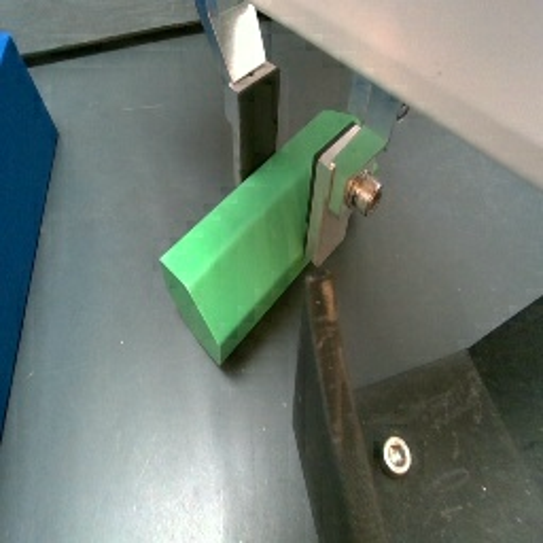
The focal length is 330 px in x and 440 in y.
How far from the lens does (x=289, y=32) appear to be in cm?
27.3

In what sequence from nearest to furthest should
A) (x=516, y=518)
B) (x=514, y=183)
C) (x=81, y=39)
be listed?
1. (x=516, y=518)
2. (x=514, y=183)
3. (x=81, y=39)

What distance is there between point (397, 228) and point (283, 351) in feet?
0.27

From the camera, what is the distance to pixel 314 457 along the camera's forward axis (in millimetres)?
94

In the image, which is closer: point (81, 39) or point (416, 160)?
point (416, 160)

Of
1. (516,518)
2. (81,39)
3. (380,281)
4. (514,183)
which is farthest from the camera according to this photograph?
(81,39)

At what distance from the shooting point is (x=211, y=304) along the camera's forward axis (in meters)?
0.13

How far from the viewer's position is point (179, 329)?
0.15m

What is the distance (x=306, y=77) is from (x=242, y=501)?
213mm

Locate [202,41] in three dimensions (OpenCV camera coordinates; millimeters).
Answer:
(-51, -143, 271)

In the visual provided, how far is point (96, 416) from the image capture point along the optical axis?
0.448 feet

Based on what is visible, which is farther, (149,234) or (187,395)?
(149,234)

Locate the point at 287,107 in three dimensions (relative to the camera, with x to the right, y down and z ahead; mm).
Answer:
(15, -86, 227)

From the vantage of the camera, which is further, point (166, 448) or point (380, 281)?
point (380, 281)

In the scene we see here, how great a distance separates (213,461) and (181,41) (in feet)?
0.82

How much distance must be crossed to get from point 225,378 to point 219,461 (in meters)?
0.03

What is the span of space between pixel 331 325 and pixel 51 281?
15.5 centimetres

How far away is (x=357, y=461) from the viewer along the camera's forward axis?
0.07m

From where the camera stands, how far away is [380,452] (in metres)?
0.12

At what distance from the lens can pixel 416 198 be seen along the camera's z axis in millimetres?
187

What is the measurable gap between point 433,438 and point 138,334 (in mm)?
127

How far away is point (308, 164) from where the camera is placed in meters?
0.15

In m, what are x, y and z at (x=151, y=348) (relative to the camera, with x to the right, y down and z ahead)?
(-0.051, 0.025, 0.150)
